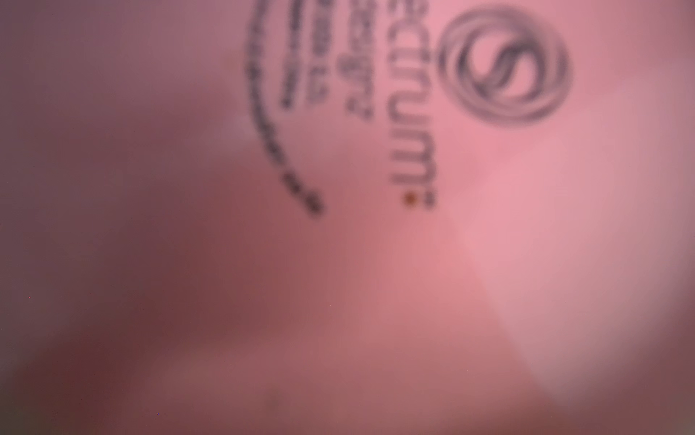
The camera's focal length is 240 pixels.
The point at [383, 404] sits 4 cm from the camera.
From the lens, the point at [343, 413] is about 4 cm away.
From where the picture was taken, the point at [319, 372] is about 4 cm away.
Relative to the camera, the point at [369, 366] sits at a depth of 4 cm.
